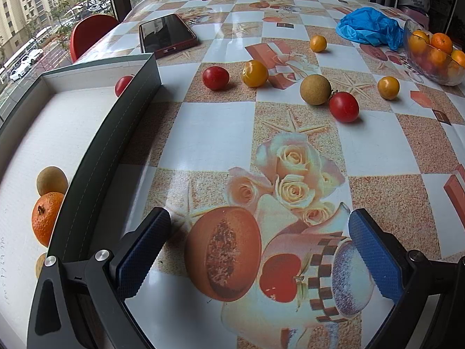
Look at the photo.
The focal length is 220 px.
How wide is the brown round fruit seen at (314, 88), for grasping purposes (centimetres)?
2.4
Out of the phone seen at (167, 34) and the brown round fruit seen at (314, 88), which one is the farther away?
phone
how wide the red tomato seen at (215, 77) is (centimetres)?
2.3
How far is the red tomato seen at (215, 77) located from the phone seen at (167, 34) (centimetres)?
15.9
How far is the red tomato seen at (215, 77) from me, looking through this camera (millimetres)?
169
